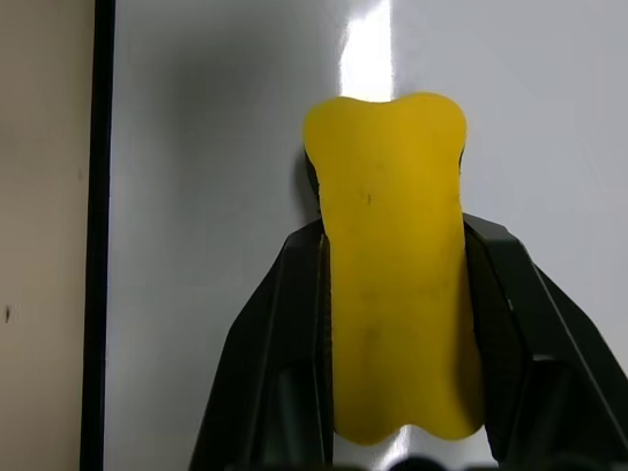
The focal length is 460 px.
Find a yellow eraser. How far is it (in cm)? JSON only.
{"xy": [388, 264], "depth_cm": 8.4}
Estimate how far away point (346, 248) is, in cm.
8.6
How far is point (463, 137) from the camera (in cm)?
9.5
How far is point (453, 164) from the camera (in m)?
0.09
